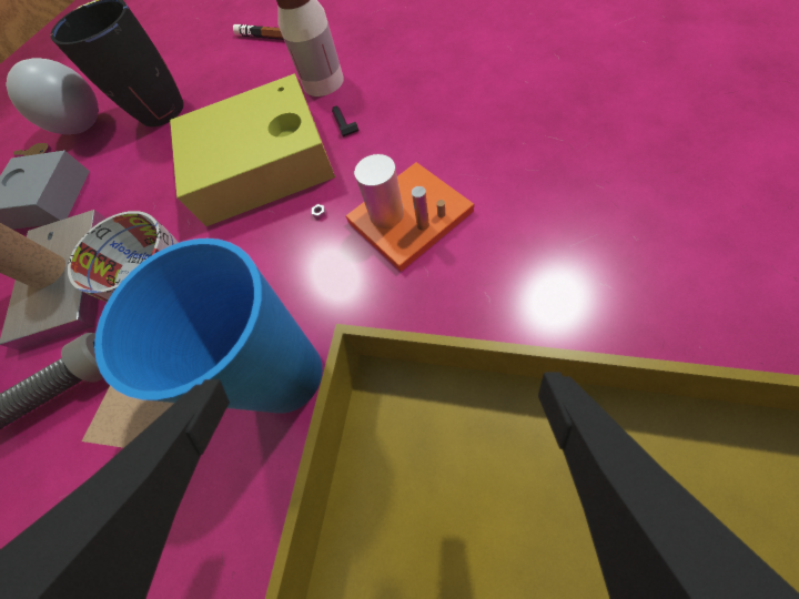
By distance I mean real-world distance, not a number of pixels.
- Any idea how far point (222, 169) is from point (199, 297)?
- approximately 14 centimetres
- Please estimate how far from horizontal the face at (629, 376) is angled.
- approximately 90°
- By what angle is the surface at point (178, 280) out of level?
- approximately 84°
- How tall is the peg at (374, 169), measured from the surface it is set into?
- approximately 4 centimetres
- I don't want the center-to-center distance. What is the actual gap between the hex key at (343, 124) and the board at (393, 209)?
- approximately 7 centimetres
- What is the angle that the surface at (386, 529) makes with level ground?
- approximately 0°
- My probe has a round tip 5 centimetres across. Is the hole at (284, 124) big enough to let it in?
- no
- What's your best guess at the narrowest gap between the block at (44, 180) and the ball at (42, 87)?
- approximately 4 centimetres
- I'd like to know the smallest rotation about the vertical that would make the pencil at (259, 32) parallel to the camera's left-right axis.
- approximately 22°
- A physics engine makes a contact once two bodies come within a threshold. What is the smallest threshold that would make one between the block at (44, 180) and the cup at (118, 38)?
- approximately 6 centimetres
